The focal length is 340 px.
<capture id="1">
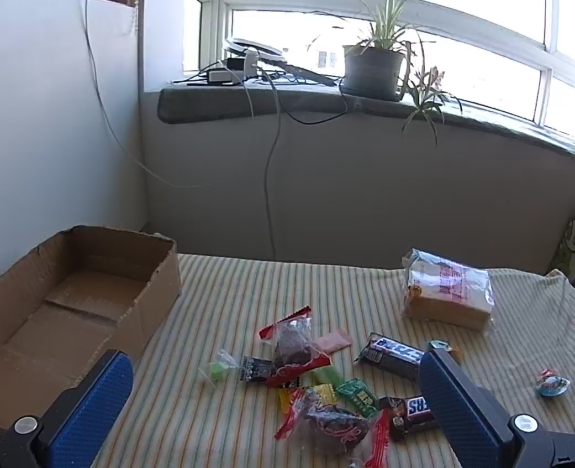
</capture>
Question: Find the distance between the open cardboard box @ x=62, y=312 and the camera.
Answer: That's 31 centimetres.

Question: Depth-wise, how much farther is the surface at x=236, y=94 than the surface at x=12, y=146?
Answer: Around 34 centimetres, I think.

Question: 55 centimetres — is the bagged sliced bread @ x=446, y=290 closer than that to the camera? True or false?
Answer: true

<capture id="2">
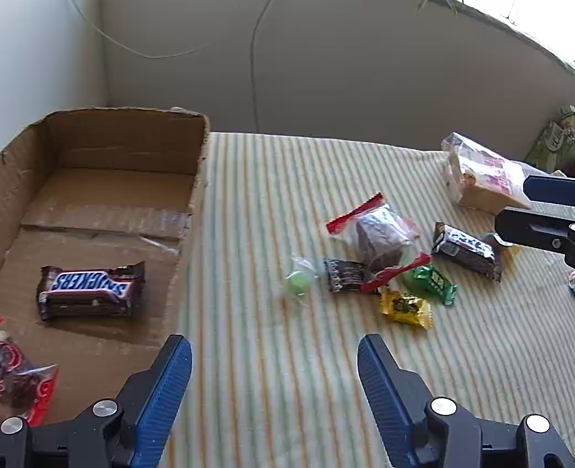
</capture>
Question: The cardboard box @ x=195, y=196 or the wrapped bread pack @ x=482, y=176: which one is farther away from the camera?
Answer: The wrapped bread pack is the farther one.

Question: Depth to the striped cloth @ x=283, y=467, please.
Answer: The camera is 15 centimetres from the striped cloth @ x=283, y=467.

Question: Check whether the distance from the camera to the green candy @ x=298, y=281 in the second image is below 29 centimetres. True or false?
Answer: true

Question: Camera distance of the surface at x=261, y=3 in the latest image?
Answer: Looks like 51 centimetres.

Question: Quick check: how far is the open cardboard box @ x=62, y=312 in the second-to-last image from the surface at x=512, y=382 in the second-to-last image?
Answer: Close to 49 centimetres.

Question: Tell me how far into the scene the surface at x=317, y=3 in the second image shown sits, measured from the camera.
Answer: I'd say 52 centimetres.

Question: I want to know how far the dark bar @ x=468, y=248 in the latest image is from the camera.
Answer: 27 centimetres.

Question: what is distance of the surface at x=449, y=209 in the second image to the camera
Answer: It's 33 centimetres away.

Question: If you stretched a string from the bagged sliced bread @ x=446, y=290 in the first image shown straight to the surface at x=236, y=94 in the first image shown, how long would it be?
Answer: I'd say 55 centimetres.

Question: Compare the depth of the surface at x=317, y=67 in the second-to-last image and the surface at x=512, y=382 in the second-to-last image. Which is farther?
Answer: Looks like the surface at x=317, y=67 in the second-to-last image.

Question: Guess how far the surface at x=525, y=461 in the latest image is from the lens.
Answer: Looks like 5 centimetres.

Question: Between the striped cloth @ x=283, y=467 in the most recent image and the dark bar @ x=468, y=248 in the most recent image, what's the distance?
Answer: 23 centimetres

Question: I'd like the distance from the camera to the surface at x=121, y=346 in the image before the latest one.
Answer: The depth is 24 centimetres.

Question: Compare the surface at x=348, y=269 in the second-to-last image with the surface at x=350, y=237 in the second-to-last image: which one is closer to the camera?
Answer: It's the surface at x=348, y=269 in the second-to-last image.

